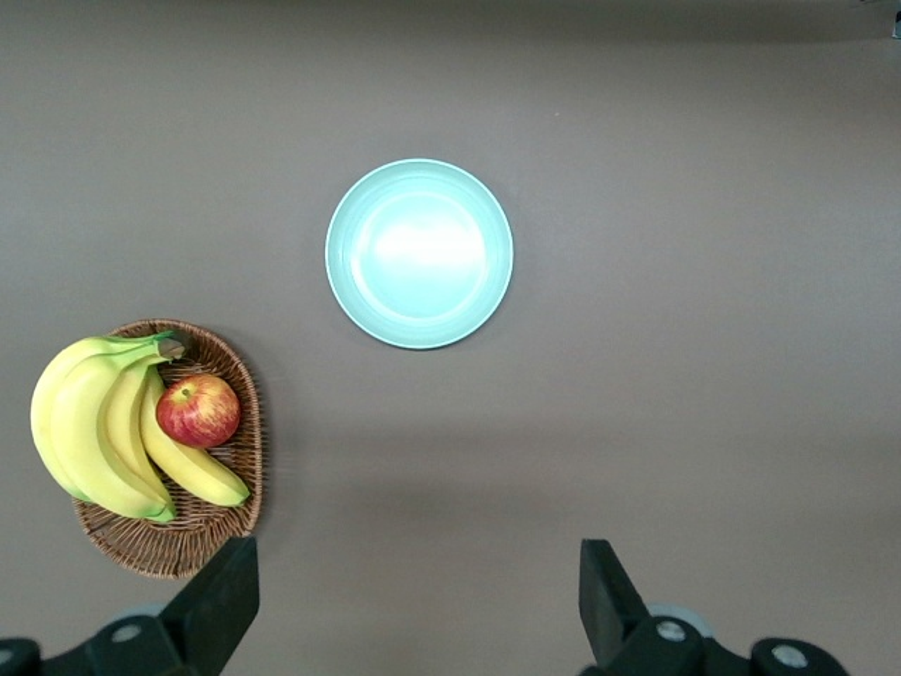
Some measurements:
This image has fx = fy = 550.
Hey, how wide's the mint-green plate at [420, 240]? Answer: Approx. 0.198 metres
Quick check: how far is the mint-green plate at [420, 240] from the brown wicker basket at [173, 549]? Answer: Approx. 0.435 metres
